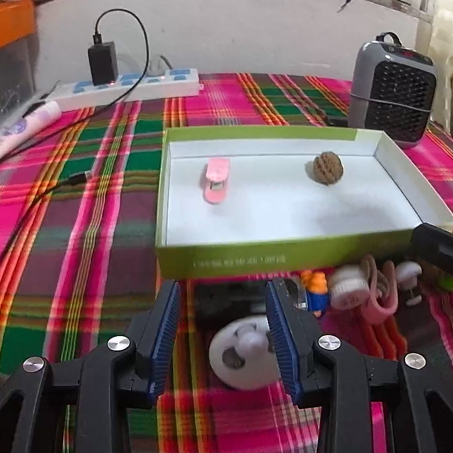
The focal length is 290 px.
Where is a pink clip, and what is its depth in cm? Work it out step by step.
Location: (218, 167)
Opposite edges: (213, 203), (219, 157)
Size in pixels = sqrt((219 - 213)^2 + (203 - 157)^2) = 46 px
Real size ≈ 4.0 cm
Depth = focal length * real size / size in pixels = 290 * 4.0 / 46 = 25.2 cm
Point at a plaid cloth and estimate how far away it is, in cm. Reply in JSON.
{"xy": [79, 272], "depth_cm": 18.9}
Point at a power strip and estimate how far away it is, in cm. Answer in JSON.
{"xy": [181, 82], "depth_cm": 40.2}
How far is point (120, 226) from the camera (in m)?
0.222
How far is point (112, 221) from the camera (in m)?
0.226
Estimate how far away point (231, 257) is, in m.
0.174
